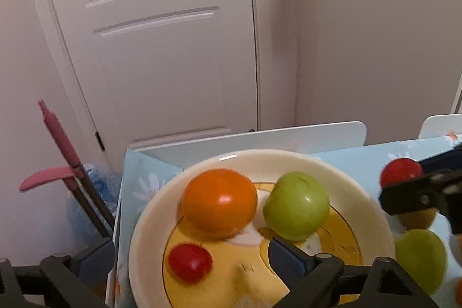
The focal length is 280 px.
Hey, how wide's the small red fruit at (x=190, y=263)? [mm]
32 millimeters.

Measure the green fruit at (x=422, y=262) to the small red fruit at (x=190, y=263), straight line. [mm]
170 millimeters.

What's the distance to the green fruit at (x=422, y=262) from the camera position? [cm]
13.8 centimeters.

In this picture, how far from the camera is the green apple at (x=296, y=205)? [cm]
19.0 centimeters.

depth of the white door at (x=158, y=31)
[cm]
96.6 centimeters.

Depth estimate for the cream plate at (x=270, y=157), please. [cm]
25.6 centimeters.

